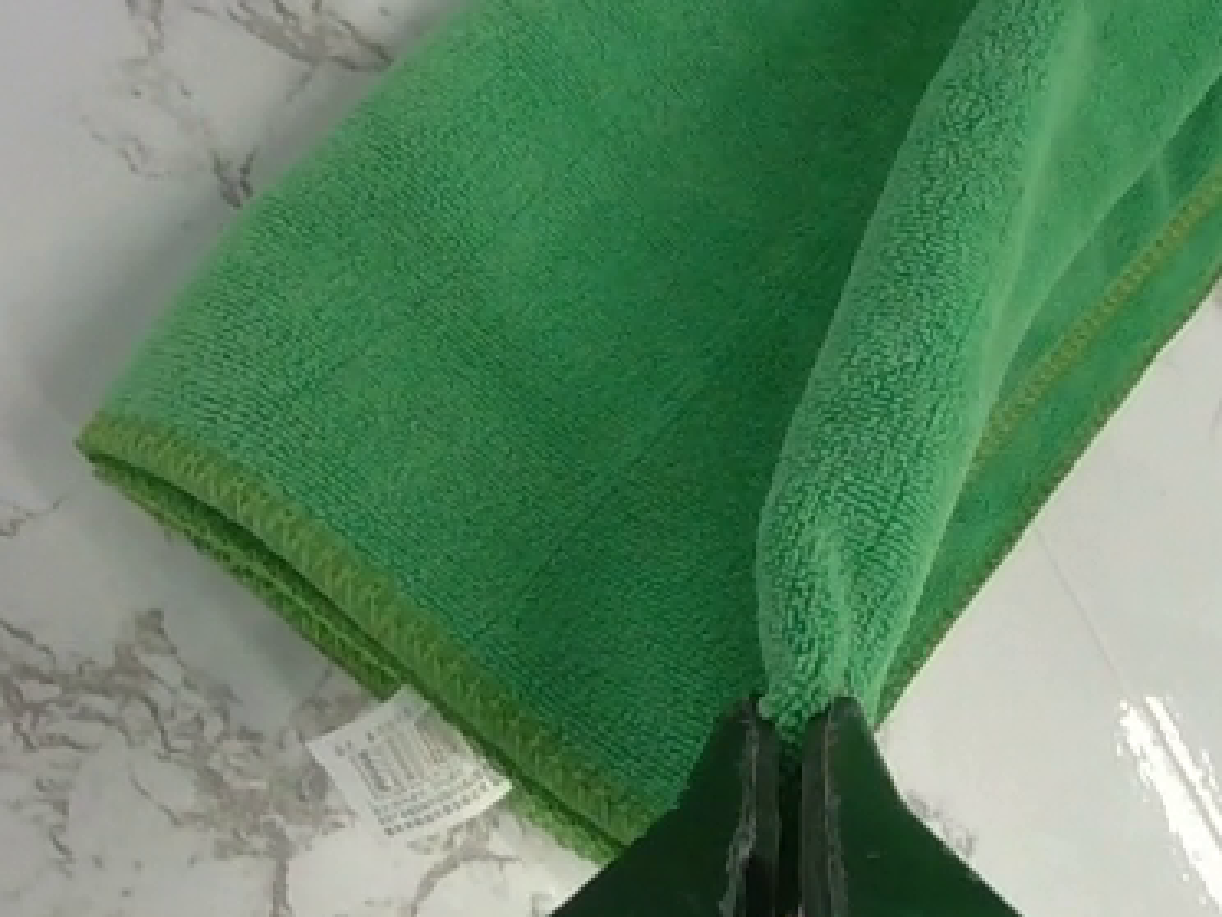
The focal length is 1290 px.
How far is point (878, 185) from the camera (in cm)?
22.6
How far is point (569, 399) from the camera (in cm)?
20.0
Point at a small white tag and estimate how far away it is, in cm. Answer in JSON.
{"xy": [405, 770], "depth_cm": 20.6}
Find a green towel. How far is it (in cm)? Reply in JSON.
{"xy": [632, 386], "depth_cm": 20.6}
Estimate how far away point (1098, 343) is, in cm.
27.2
